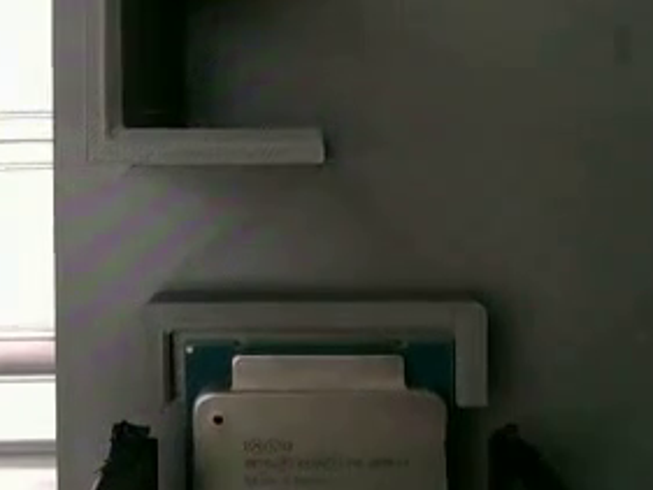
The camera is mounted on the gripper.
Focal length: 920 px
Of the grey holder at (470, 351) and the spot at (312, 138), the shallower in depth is the spot at (312, 138).
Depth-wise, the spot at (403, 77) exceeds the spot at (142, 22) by 0.03 m.
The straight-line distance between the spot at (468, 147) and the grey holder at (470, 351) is 0.04 m.
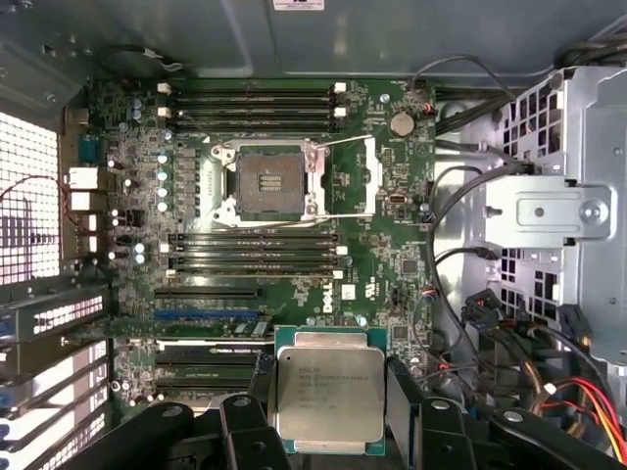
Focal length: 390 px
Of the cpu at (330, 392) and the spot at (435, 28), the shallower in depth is the cpu at (330, 392).
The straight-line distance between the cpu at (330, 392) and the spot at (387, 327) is 0.20 m.
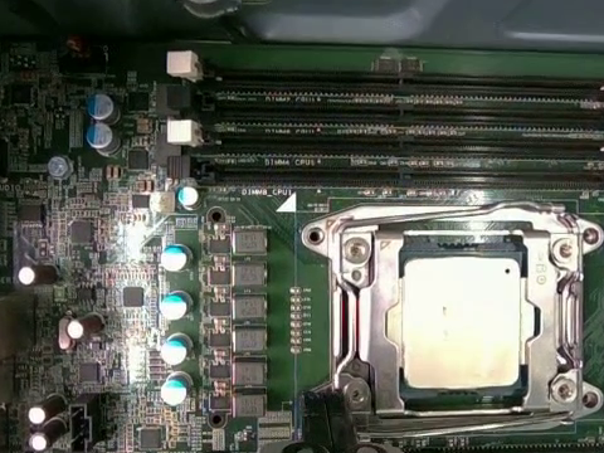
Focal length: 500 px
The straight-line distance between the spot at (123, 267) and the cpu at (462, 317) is 0.11 m.
